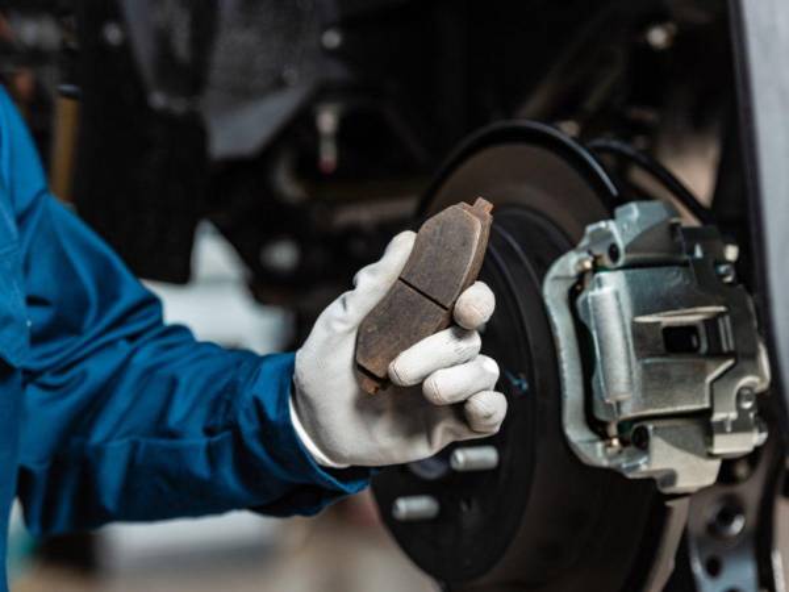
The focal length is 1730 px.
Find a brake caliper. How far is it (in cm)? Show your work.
Position in the image: (656, 349)
Edge pixels: (625, 207), (688, 491)
Span in pixels = √((688 - 625)² + (491 - 207)²) = 291 px
Real span ≈ 20.5 cm
Distance from the camera = focal length · real span / span in pixels = 1730 · 20.5 / 291 = 121.9 cm
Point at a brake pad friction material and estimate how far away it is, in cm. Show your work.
Position in the image: (425, 290)
Edge pixels: (359, 384), (485, 200)
Span in pixels = √((485 - 359)² + (384 - 200)²) = 223 px
Real span ≈ 14.7 cm
Distance from the camera = focal length · real span / span in pixels = 1730 · 14.7 / 223 = 114.0 cm
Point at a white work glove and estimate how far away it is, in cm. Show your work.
Position in the image: (417, 379)
Edge pixels: (293, 419), (478, 347)
Span in pixels = √((478 - 293)² + (419 - 347)²) = 199 px
Real span ≈ 13.9 cm
Distance from the camera = focal length · real span / span in pixels = 1730 · 13.9 / 199 = 120.8 cm
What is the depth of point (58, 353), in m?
1.474
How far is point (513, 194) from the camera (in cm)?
139.9
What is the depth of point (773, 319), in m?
1.038
